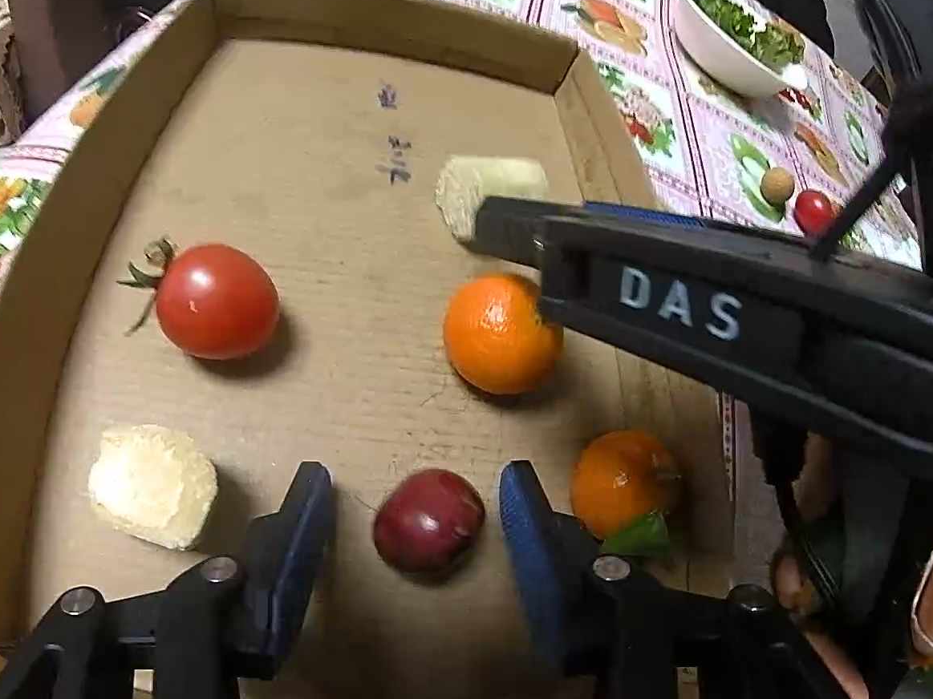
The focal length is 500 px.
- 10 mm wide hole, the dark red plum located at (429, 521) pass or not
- No.
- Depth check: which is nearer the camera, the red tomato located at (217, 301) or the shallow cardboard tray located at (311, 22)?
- The red tomato.
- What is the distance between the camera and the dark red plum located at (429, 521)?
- 114 mm.
